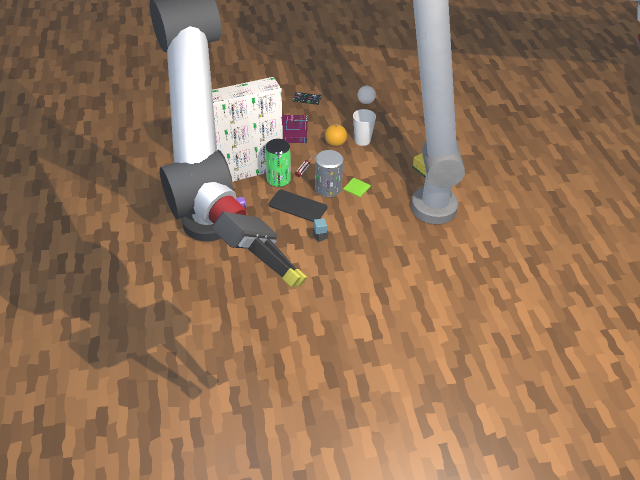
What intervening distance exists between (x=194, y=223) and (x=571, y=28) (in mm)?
1661

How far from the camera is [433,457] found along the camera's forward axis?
136.7 centimetres

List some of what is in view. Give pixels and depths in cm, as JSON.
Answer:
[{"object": "ball", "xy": [366, 94], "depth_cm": 216.0}, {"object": "box", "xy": [247, 124], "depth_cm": 181.4}]

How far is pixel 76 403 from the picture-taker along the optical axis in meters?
1.433

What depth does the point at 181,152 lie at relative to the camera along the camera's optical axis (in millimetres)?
1305

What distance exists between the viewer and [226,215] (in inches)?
48.19

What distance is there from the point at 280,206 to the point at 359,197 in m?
0.219

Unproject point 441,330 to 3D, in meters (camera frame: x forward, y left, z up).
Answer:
(1.585, -0.277, -0.206)

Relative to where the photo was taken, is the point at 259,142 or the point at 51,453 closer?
the point at 51,453

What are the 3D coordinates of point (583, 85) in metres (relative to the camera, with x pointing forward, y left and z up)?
(2.304, -0.874, 0.512)

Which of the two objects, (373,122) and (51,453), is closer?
(51,453)

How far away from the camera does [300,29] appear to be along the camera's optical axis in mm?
2520

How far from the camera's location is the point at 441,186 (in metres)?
1.742

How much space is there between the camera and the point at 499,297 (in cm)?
165.7

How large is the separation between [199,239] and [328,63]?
91.6 centimetres

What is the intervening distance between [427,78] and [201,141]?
1.788 ft

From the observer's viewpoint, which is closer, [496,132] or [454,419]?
[454,419]

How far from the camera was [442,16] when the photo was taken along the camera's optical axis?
56.36 inches
